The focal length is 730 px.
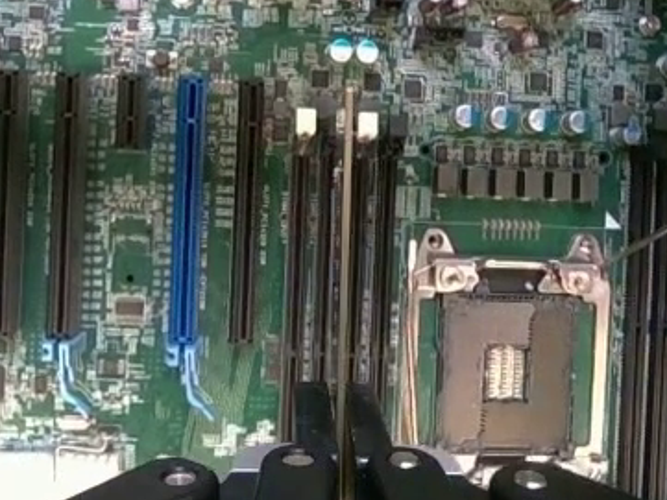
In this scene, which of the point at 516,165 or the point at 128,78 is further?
the point at 516,165

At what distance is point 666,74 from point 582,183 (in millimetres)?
53

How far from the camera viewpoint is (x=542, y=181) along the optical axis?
0.859ft

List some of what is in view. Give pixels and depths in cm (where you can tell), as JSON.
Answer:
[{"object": "ram", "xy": [346, 268]}, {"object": "processor socket", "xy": [503, 353], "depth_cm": 27.1}]

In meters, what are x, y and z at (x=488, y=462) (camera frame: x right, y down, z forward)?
(0.055, 0.076, 0.273)

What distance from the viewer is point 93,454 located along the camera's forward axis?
0.827 feet

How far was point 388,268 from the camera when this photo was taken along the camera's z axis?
25.9 centimetres

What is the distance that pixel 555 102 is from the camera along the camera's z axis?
26.7 cm

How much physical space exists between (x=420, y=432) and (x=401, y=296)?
0.161ft

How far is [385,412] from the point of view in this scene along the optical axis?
265 mm

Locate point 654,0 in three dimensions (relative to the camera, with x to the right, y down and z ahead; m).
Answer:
(0.119, -0.092, 0.269)

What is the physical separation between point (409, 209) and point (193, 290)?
8.1 centimetres

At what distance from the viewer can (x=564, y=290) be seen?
0.892 ft

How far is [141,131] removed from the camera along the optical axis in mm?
240

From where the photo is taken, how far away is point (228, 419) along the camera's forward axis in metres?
0.261

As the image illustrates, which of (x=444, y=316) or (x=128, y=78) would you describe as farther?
(x=444, y=316)

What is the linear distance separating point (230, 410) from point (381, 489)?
16.3cm
